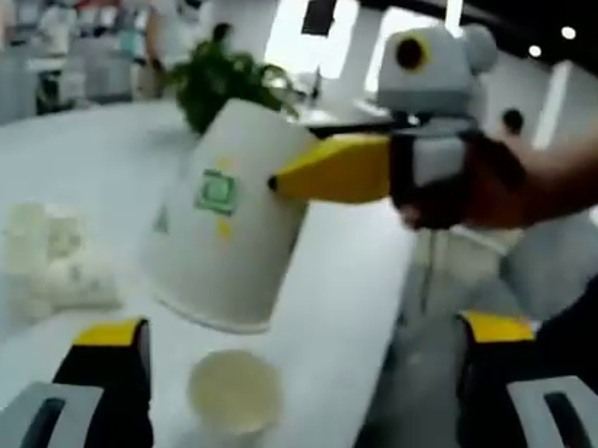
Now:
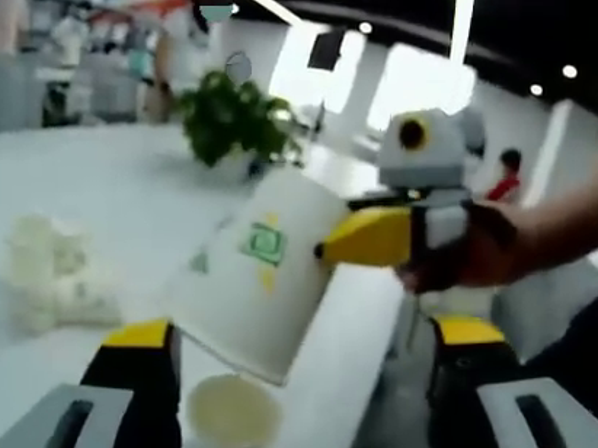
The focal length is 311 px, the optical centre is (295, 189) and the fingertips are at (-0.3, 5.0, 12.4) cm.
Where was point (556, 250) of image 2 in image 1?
[572, 195]
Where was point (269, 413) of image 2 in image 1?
[275, 388]
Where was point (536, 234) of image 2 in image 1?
[548, 177]
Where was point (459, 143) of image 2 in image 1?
[463, 65]
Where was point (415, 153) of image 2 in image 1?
[414, 74]
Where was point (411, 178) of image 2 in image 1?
[411, 102]
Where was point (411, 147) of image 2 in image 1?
[409, 68]
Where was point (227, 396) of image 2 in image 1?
[230, 372]
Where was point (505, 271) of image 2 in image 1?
[515, 215]
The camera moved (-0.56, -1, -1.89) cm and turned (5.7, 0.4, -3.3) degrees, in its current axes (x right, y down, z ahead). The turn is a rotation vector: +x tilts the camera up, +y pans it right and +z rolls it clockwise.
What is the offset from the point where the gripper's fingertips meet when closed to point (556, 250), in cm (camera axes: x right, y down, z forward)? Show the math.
Same point in image 1: (572, 195)
Lens distortion: too large to triangulate
Depth by eye: about 20.9 cm
Right of the camera: about 24.3 cm
Down from the camera: about 5.7 cm
From the fingertips = (right, down, depth) - fingertips = (24.3, 5.7, 20.9) - (-0.3, 5.0, 12.4) = (24.6, 0.7, 8.5) cm
Would the fingertips close on that exact spot? no
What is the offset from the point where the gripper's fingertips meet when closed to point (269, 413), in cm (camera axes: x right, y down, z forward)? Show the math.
Same point in image 1: (275, 388)
Lens distortion: too large to triangulate
Depth by eye: about 19.0 cm
Right of the camera: about -2.0 cm
Down from the camera: about 17.0 cm
From the fingertips = (right, down, depth) - fingertips = (-2.0, 17.0, 19.0) - (-0.3, 5.0, 12.4) = (-1.7, 12.0, 6.6) cm
Would the fingertips close on that exact spot? no
